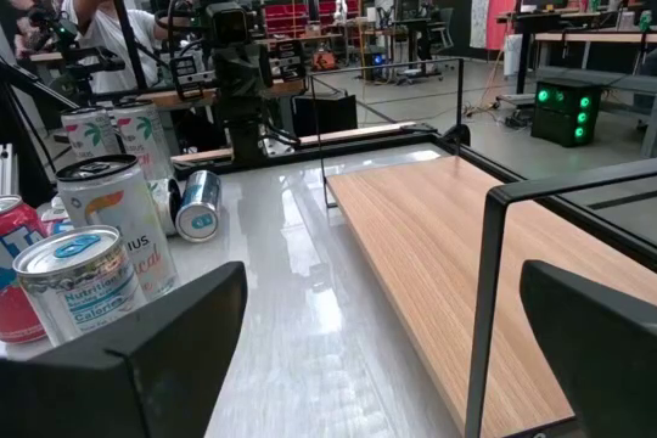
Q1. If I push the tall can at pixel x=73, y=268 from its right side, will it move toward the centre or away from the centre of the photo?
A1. Away from the centre.

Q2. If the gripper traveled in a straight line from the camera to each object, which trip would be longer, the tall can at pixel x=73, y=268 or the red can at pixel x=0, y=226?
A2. The red can.

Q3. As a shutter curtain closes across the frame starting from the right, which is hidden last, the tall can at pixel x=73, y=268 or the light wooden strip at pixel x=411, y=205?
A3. The tall can.

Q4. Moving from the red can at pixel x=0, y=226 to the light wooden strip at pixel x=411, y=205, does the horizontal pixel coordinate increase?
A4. Yes.

